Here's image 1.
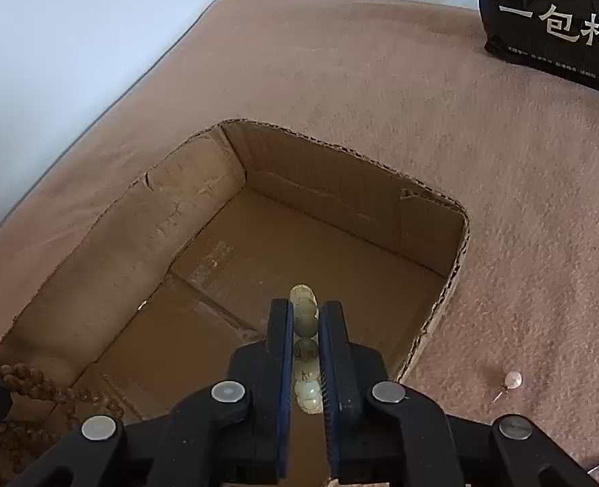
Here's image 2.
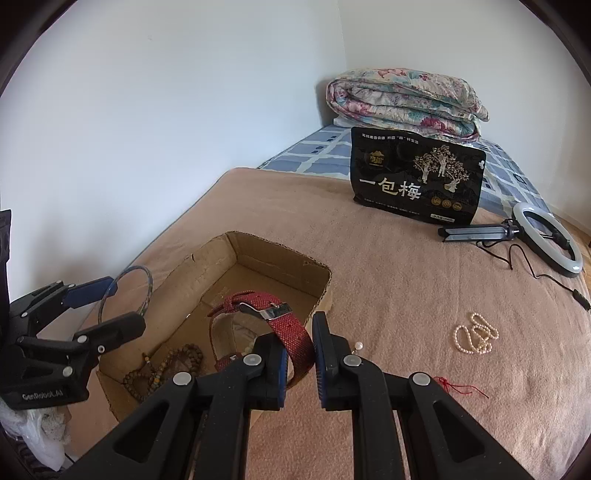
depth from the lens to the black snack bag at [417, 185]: 33.2 centimetres.
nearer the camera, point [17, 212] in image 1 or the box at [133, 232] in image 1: The box at [133, 232] in image 1.
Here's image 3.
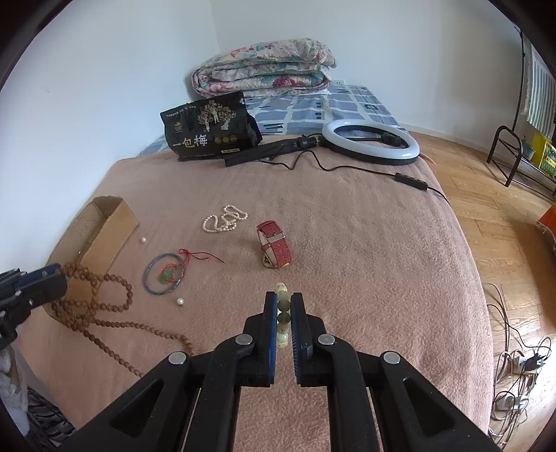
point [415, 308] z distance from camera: 20.5 centimetres.
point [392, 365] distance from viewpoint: 6.1 centimetres.
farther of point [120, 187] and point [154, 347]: Point [120, 187].
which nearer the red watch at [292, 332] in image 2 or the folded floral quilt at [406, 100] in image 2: The red watch.
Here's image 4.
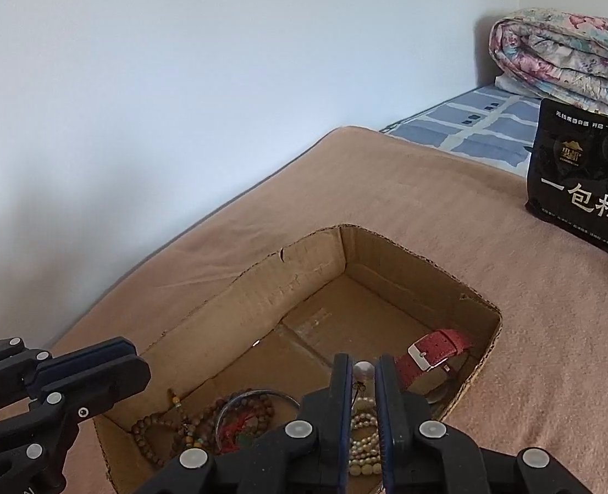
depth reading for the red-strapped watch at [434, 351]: 18.0 centimetres.
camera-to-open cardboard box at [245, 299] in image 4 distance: 27.1 centimetres.
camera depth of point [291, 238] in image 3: 29.2 centimetres.
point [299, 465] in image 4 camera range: 6.8 centimetres.
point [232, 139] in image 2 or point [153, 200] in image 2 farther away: Point [232, 139] in image 2.
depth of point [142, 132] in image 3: 69.6 centimetres.
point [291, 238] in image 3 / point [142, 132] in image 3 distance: 86.6 centimetres.
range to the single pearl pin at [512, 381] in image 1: 17.9 centimetres.
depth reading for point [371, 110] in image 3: 70.9 centimetres.
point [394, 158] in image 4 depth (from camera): 49.6 centimetres.
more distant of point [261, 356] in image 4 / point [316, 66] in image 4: Point [316, 66] in image 4.
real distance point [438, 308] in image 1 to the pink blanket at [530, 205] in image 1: 13.7 centimetres.
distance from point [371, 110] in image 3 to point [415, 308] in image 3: 83.2 centimetres.
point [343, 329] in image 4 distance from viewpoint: 27.6 centimetres.
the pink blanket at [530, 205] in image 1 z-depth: 23.4 centimetres.
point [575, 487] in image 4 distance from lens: 4.1 centimetres.
